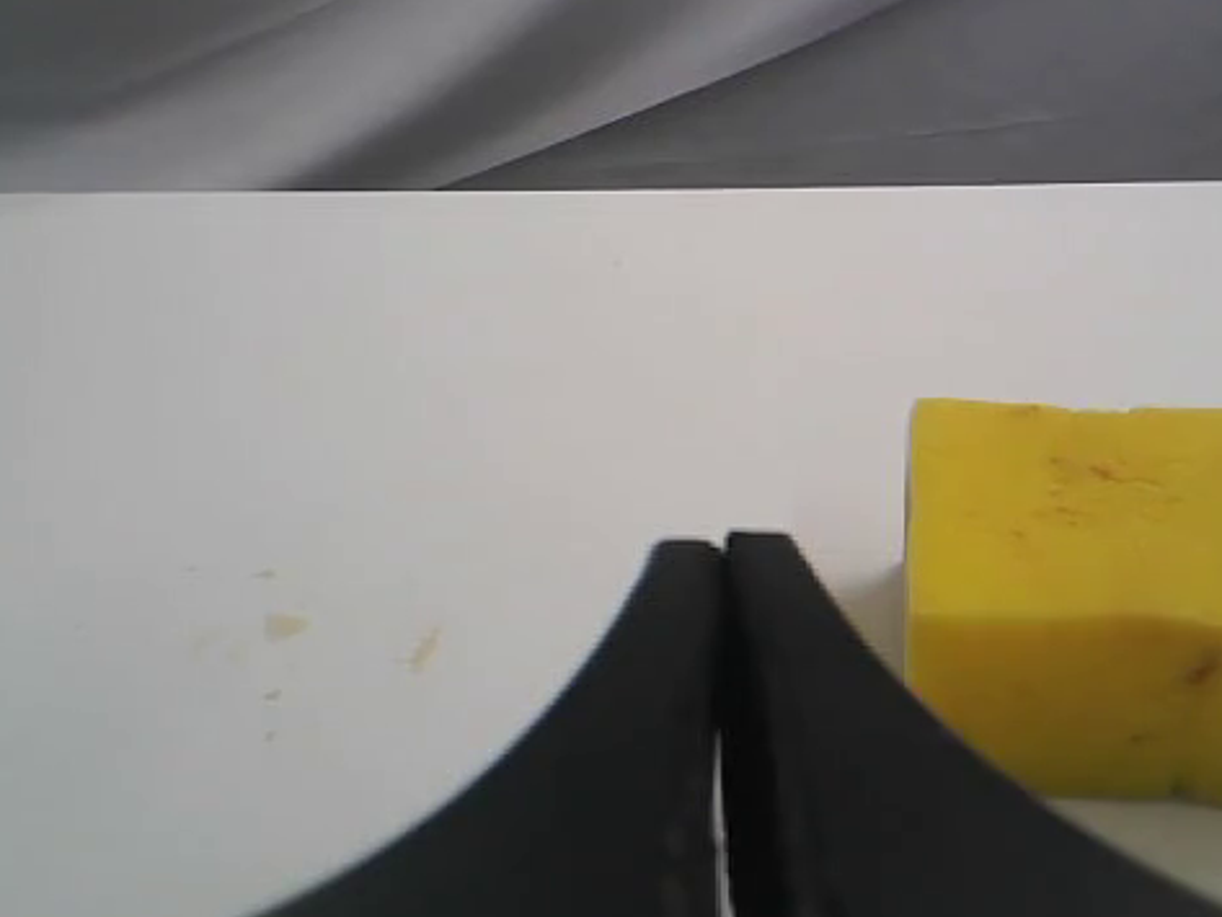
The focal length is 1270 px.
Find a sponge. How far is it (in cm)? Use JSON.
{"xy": [1156, 595], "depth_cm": 30.8}
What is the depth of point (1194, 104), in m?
1.129
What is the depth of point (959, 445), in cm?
36.7
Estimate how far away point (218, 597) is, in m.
0.418
